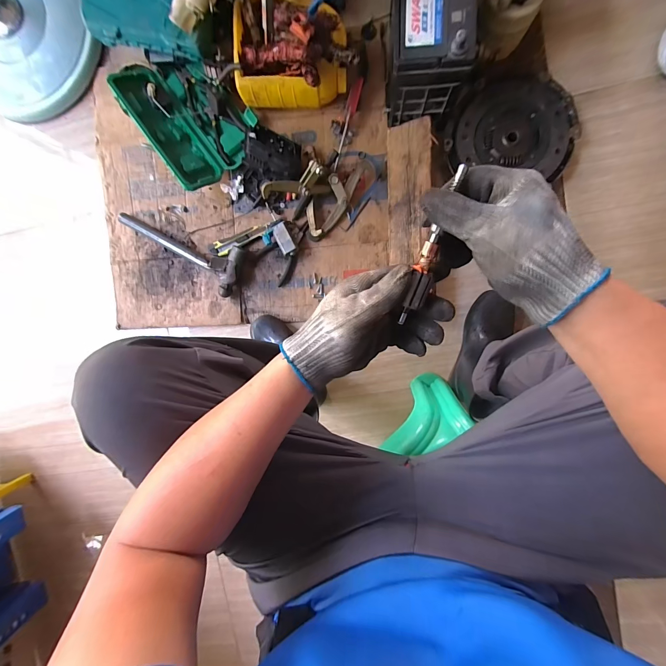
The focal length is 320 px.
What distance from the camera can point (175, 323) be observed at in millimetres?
785

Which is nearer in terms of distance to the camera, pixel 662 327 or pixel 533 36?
pixel 662 327

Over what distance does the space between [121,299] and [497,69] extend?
0.972m

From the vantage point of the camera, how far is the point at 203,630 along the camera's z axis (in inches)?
28.76

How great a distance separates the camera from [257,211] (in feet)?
2.394

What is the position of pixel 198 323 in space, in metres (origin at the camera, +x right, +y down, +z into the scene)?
(-0.334, -0.023, 0.786)

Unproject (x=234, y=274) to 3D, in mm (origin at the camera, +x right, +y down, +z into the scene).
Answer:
(-224, -133, 715)

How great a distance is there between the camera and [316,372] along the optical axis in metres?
0.291

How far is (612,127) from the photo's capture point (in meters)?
0.651

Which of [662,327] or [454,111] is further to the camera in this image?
[454,111]

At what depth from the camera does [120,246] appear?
30.58 inches

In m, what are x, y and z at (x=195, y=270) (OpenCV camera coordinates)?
(-0.332, -0.152, 0.762)

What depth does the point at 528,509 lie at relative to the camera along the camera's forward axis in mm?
341

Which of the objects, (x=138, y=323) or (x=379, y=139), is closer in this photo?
(x=379, y=139)

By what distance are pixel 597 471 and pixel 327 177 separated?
64.0 centimetres

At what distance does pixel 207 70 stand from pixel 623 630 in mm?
1549

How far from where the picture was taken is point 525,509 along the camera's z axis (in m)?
0.342

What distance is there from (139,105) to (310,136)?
368 millimetres

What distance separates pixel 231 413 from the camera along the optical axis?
0.957ft

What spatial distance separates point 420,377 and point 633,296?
526 mm

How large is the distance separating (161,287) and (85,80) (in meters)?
0.585
